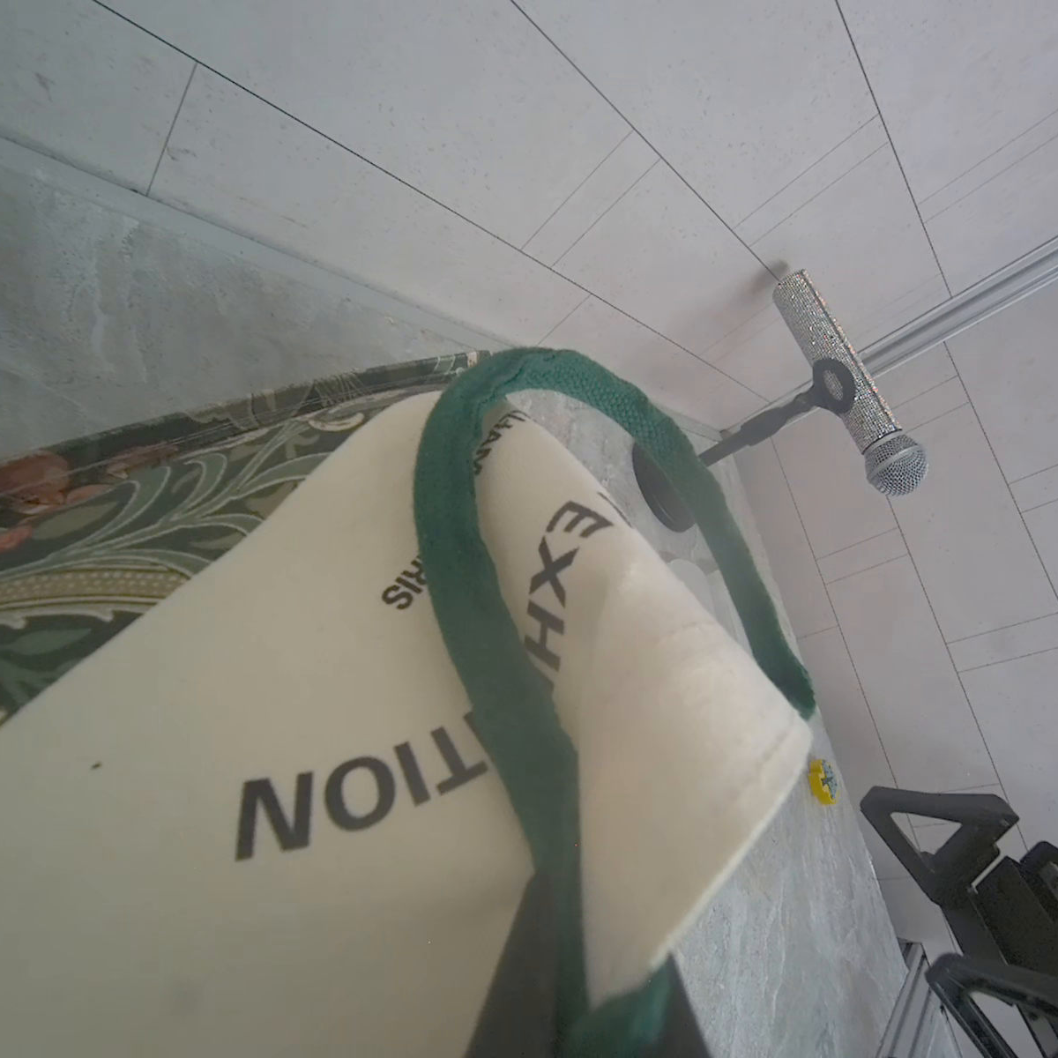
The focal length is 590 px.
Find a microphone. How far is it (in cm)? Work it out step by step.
Location: (895, 460)
Edge pixels: (776, 285), (913, 489)
Size in pixels = sqrt((913 - 776)^2 + (489 - 285)^2) = 246 px
True size ≈ 23.5 cm
Distance = focal length * true size / size in pixels = 590 * 23.5 / 246 = 56.4 cm
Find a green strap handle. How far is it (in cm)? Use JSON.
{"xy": [443, 523], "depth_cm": 13.2}
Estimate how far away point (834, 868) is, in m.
0.675
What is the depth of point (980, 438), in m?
0.757
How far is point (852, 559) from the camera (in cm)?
86.0
